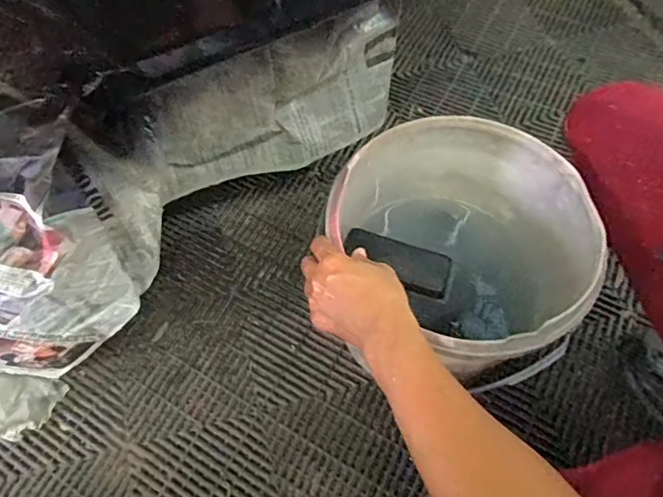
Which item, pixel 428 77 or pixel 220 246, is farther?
pixel 428 77

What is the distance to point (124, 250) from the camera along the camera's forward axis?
0.628m

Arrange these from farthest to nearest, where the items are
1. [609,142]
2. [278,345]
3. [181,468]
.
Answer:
[278,345] → [181,468] → [609,142]

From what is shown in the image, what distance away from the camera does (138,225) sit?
24.40 inches

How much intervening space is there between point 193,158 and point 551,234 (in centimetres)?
50.3

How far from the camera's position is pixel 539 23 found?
122.0cm

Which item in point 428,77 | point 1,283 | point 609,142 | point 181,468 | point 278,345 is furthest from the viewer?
point 428,77

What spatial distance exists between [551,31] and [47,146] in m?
1.156

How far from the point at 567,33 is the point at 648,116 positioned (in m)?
0.690

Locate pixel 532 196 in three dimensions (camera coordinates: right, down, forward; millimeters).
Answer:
(254, -69, 708)

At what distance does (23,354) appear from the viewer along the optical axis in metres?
0.599

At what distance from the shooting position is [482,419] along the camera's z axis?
1.438 ft

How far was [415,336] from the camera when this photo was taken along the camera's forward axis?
19.30 inches

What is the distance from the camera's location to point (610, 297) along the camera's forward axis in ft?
2.994

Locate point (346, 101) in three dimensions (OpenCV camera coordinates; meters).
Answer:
(0.020, -0.223, 0.782)

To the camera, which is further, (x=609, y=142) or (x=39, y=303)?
(x=609, y=142)

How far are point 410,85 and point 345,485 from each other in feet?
2.538

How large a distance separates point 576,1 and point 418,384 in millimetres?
1161

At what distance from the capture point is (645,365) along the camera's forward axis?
822mm

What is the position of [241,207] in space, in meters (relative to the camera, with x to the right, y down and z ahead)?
(-0.172, -0.078, 0.972)

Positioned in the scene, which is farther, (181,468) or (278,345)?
(278,345)

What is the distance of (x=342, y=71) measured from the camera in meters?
0.751

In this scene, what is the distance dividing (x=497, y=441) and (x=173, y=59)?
0.421m
